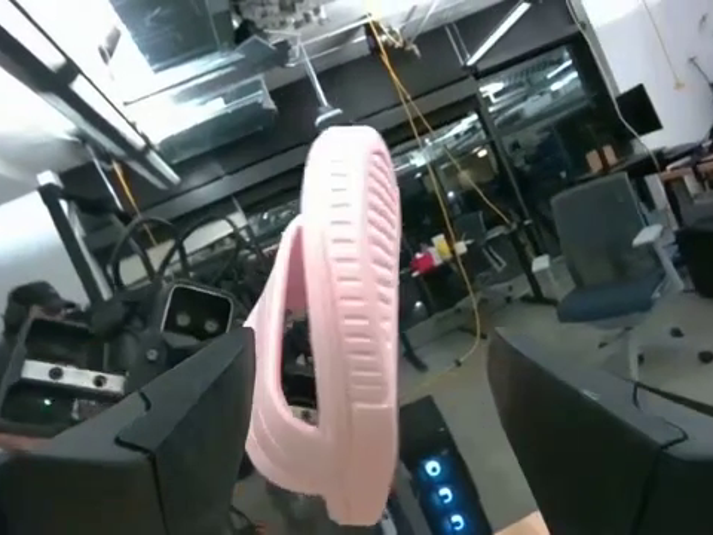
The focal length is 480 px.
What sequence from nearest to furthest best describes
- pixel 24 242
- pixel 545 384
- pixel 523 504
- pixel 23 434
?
pixel 545 384, pixel 23 434, pixel 523 504, pixel 24 242

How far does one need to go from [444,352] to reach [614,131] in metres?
2.241

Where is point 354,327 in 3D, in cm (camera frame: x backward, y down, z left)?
(-16.5, 2.0, 0.1)

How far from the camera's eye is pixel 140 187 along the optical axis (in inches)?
180.47

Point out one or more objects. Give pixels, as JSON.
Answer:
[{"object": "held slide", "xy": [348, 299]}]

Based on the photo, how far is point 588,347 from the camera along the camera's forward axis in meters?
3.151

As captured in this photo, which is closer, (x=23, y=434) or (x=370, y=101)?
(x=23, y=434)

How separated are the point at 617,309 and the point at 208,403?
9.249 feet

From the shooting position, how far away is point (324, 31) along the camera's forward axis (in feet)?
12.473

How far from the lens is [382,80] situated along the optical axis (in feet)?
15.631

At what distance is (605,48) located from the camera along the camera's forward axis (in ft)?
13.477

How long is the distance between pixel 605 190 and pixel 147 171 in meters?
2.972

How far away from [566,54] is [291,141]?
2788 millimetres

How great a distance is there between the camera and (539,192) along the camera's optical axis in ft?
15.100

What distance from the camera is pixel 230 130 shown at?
14.477 feet

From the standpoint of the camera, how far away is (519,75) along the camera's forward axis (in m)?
4.722

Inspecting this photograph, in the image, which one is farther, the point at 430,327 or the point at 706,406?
the point at 430,327

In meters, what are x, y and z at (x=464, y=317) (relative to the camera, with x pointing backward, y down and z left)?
(-4.698, 0.475, -1.028)
